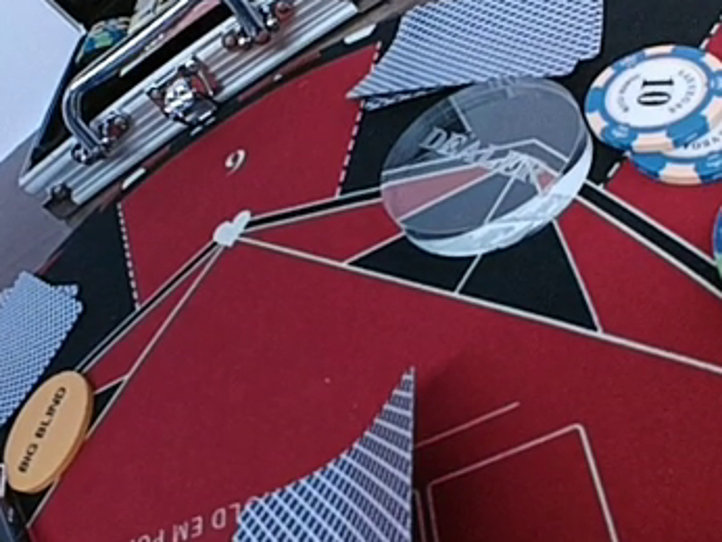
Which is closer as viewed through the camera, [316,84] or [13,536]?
[13,536]

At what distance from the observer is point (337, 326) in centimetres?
18.8

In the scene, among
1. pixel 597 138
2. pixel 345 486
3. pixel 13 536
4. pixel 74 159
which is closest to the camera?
pixel 345 486

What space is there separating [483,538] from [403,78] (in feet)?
0.534

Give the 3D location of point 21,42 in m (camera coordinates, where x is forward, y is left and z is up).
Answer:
(0.495, 0.263, 0.185)

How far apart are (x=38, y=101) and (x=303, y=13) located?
0.331 metres

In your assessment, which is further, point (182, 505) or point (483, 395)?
point (182, 505)

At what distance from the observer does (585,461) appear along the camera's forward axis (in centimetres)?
12.8

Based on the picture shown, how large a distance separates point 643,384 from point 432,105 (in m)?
0.113

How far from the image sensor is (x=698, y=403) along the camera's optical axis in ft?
0.402

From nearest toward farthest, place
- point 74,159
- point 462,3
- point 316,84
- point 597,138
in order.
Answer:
point 597,138 < point 462,3 < point 316,84 < point 74,159

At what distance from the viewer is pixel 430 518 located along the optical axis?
0.453 feet

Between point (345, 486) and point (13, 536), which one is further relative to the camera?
point (13, 536)

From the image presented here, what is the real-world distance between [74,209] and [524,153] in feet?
0.847

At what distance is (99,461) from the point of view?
0.209 meters

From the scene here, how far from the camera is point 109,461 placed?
20.6 cm

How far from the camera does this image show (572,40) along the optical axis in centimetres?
21.0

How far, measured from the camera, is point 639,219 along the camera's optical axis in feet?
0.515

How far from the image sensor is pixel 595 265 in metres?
0.156

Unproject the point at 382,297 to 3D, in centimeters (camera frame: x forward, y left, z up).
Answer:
(18.6, -0.6, -0.7)

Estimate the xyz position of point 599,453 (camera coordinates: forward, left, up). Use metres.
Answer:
(0.127, -0.046, -0.034)

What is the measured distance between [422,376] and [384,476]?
3.4 centimetres

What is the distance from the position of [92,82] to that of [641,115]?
23.7cm
